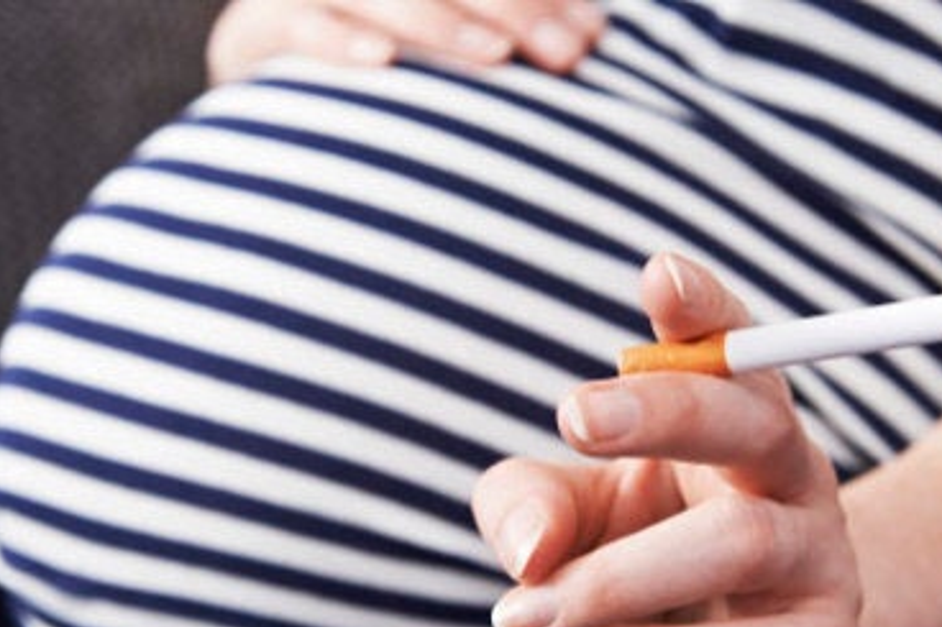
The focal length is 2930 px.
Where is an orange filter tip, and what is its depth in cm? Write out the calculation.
Location: (677, 357)
Edge pixels: (618, 362), (725, 354)
Size in the image = √((725 − 618)² + (362 − 354)²) = 107 px
True size ≈ 2.0 cm
Distance from the camera = focal length × true size / size in the image = 2930 × 2.0 / 107 = 54.8 cm
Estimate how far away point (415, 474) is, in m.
0.761
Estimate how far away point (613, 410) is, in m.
0.523
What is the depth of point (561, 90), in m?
0.819
